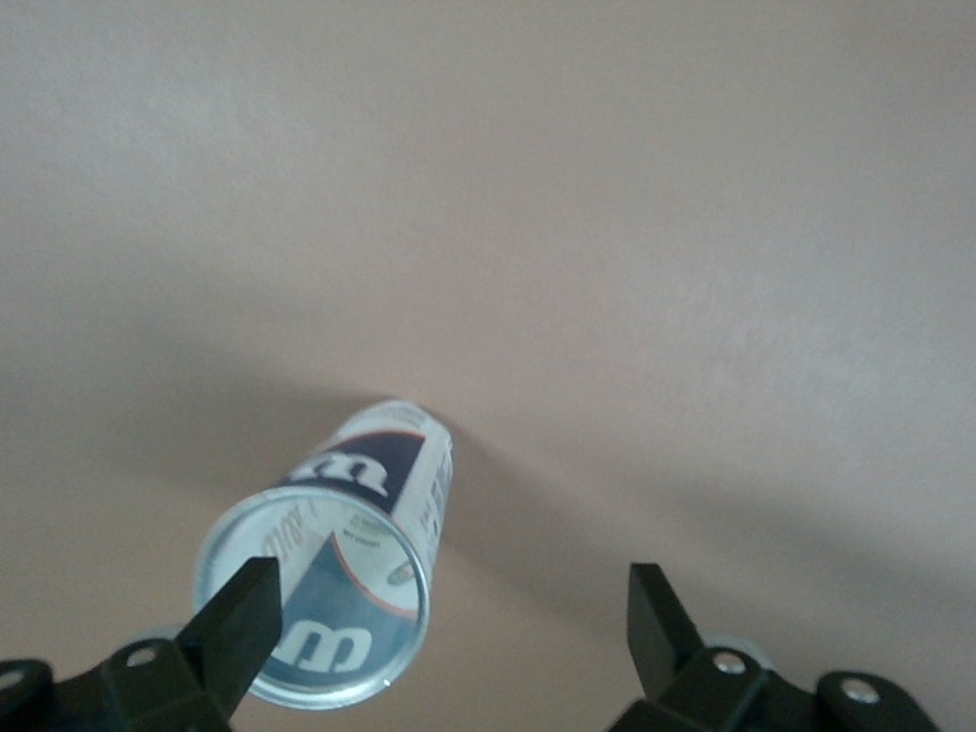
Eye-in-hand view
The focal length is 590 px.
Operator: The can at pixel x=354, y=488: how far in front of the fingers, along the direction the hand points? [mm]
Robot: around 63 mm
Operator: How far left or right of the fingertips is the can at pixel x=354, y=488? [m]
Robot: 0.043 m left
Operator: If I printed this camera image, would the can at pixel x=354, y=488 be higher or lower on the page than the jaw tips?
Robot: higher
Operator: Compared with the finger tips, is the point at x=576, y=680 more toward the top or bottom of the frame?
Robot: bottom
